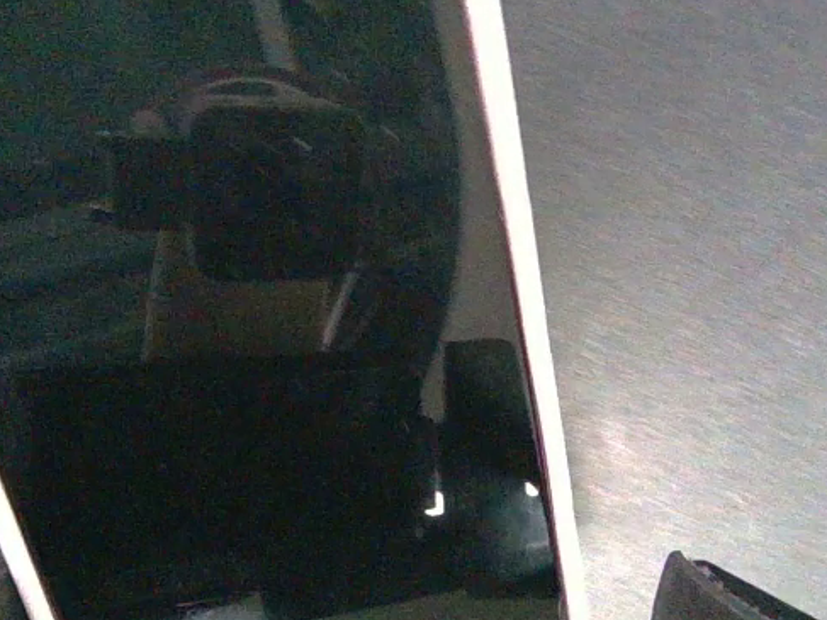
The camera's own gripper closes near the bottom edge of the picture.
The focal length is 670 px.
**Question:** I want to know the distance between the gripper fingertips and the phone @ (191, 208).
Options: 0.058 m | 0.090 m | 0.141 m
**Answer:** 0.058 m

